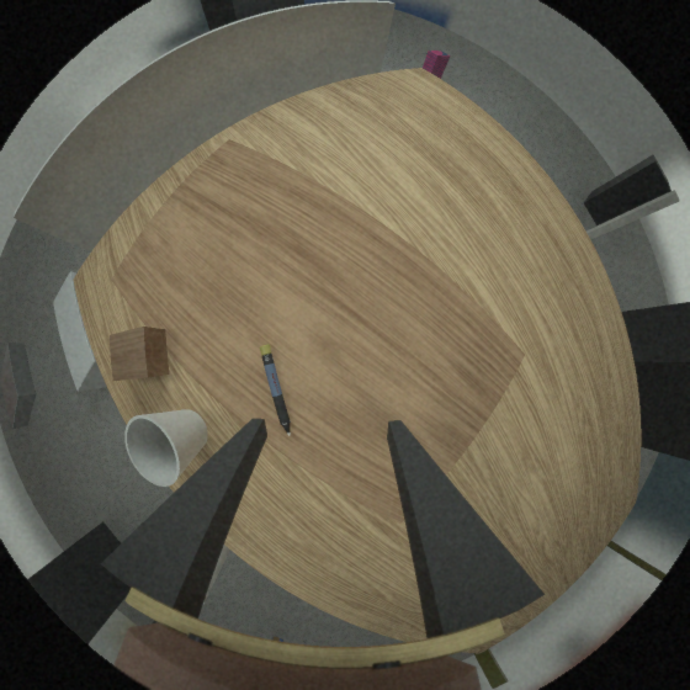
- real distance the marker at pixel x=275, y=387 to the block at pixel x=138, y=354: 158mm.
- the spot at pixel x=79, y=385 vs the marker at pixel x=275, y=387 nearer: The marker at pixel x=275, y=387.
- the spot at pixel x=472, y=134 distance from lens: 271mm.
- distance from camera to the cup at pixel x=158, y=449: 196mm.
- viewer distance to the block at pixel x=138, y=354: 196mm.
